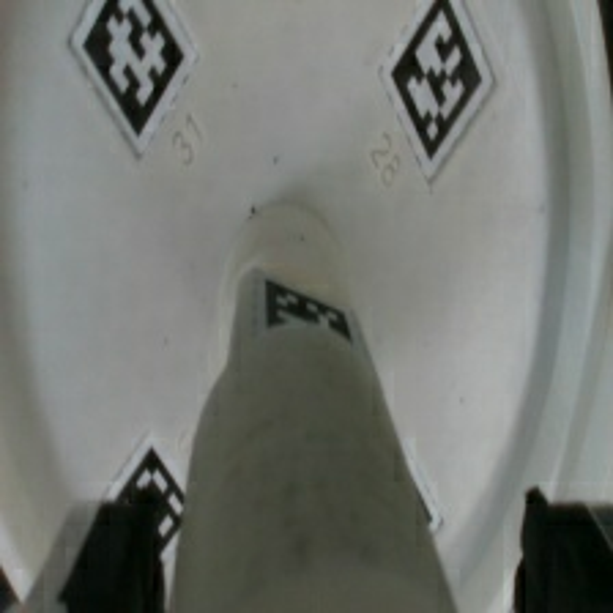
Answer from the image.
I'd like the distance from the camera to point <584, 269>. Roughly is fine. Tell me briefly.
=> Maybe 137 mm.
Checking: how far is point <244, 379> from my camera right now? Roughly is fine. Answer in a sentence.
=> Point <244, 379> sits about 74 mm away.
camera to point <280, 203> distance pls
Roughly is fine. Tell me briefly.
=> Around 134 mm.
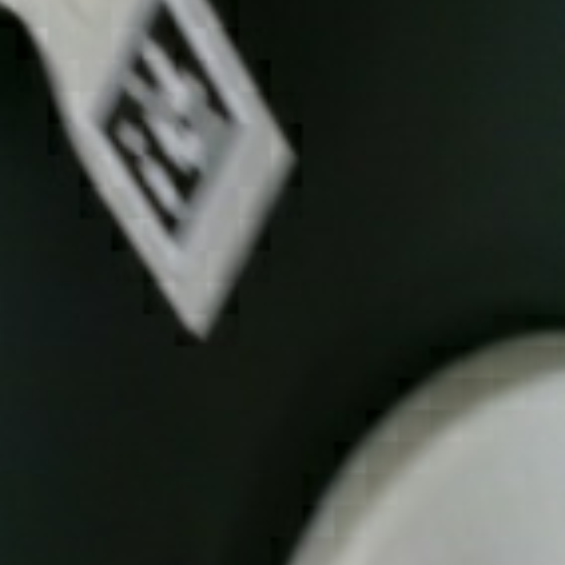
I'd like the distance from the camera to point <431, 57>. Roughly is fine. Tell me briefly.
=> Maybe 171 mm.
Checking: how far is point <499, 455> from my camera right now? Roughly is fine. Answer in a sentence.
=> Point <499, 455> sits about 190 mm away.
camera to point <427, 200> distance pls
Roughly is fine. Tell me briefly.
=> Around 177 mm.
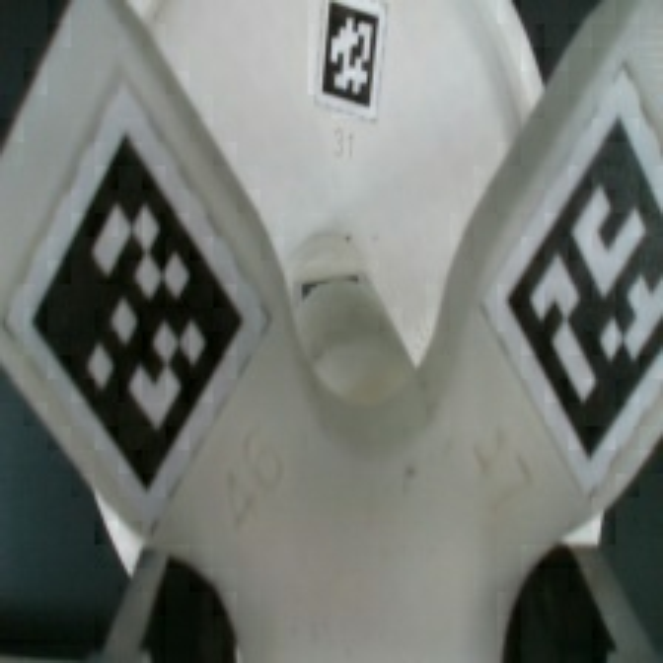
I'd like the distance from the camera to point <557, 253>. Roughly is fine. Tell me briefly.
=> Maybe 60 mm.
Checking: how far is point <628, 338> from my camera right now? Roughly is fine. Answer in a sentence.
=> Point <628, 338> sits about 63 mm away.
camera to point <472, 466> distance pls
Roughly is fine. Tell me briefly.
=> Around 68 mm.
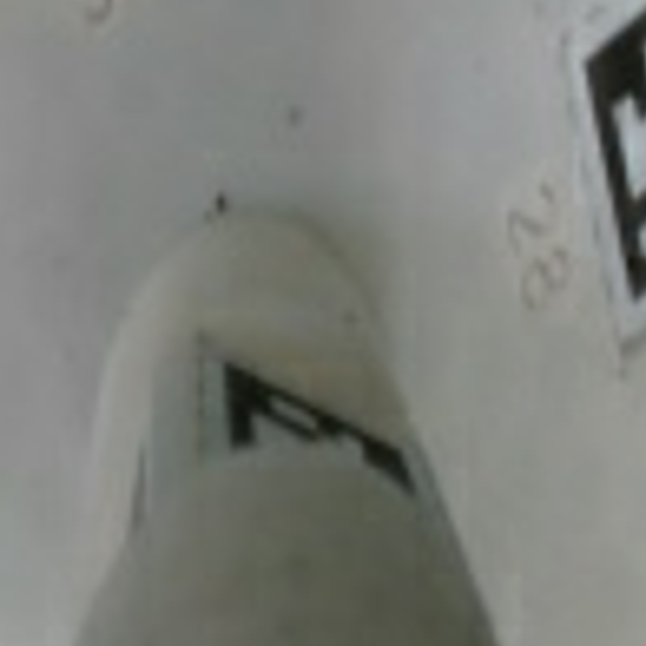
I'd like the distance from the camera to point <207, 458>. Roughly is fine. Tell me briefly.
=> Maybe 91 mm.
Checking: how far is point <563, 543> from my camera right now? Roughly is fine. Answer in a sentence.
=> Point <563, 543> sits about 149 mm away.
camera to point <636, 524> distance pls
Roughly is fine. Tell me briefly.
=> Around 150 mm.
